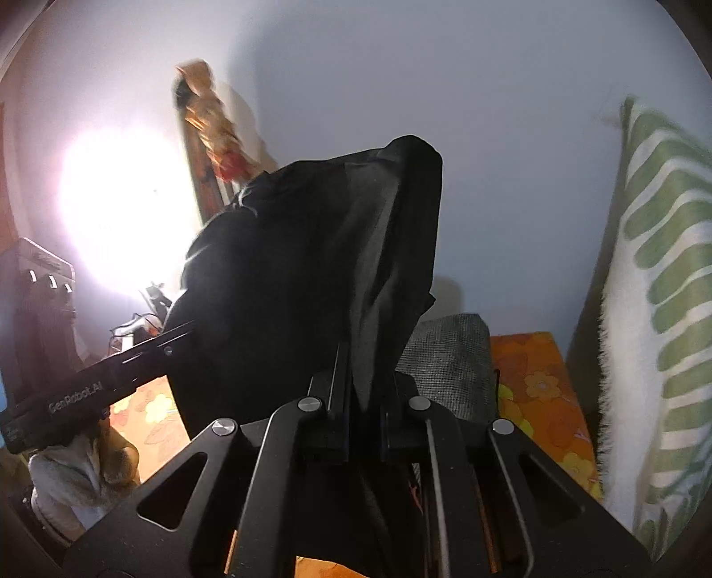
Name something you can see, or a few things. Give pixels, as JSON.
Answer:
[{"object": "green striped pillow", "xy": [659, 285]}, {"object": "bright ring light", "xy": [120, 218]}]

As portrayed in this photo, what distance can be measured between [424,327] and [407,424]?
24.1cm

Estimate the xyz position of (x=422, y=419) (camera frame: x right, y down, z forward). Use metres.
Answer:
(0.019, 0.038, 0.069)

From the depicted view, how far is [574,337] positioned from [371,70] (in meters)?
0.540

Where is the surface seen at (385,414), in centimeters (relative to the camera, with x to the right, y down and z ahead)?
(0.8, 3.8, 7.4)

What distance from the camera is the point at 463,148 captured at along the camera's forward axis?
28.8 cm

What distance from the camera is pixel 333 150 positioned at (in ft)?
1.071

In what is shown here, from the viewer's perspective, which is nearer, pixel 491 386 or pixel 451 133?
pixel 491 386

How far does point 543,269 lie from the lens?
341 mm

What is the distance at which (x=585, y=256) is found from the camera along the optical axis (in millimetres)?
309

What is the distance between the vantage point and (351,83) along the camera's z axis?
0.271 meters

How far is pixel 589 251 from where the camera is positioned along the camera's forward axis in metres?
0.302

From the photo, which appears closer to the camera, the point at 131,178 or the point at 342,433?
the point at 342,433

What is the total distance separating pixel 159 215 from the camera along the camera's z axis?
1.368 feet

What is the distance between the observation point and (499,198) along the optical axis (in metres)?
0.309

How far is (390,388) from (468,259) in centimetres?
32.3

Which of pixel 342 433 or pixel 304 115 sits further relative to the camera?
pixel 304 115

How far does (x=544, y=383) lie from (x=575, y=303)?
5.70 inches
